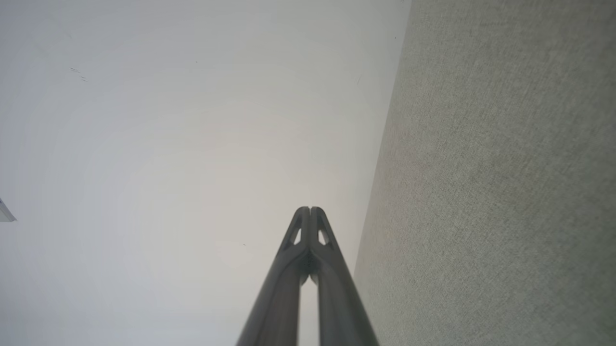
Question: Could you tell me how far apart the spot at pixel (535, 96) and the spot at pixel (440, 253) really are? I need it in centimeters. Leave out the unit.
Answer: 14.6

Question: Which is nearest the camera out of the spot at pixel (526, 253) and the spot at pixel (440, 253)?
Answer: spot at pixel (526, 253)

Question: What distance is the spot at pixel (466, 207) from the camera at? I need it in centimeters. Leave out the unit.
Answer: 18.2

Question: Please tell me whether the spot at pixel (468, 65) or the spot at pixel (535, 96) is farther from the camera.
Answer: spot at pixel (468, 65)

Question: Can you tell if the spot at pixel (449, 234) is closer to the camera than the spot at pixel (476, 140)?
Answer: No

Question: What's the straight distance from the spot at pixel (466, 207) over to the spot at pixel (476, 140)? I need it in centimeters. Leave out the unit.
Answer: 5.2

